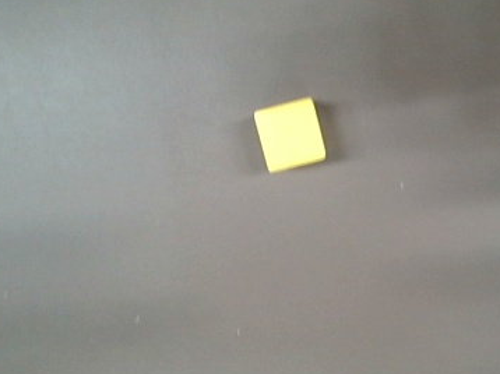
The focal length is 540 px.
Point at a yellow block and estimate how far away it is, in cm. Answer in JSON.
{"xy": [289, 130], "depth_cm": 44.3}
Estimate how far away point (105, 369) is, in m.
0.535
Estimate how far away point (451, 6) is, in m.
0.471
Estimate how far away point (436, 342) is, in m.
0.524
